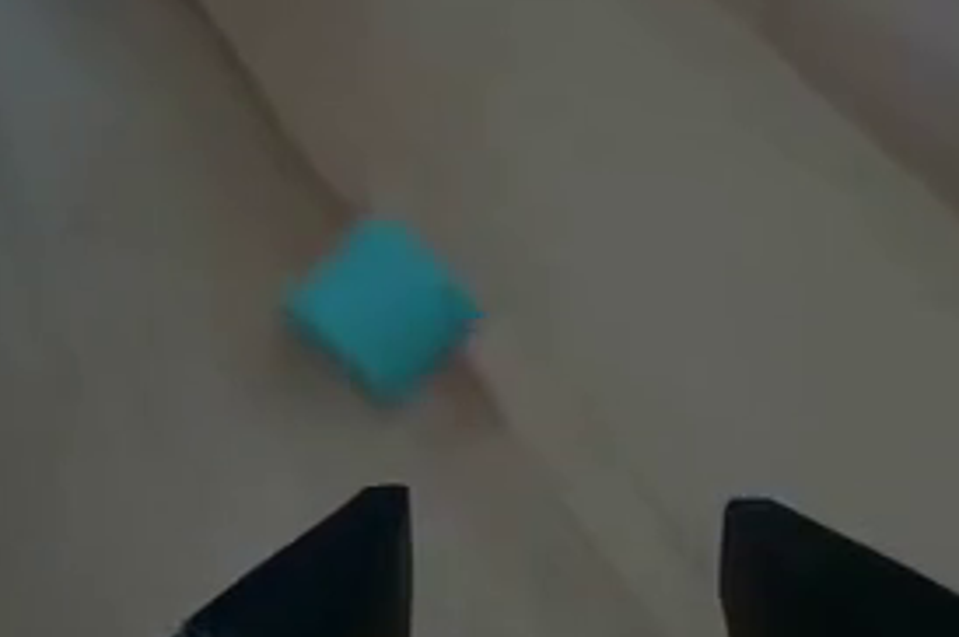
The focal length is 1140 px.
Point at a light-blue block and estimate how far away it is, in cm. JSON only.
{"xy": [379, 309], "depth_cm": 24.6}
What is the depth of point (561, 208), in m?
0.273
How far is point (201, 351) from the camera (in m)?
0.266
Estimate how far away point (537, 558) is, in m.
0.228
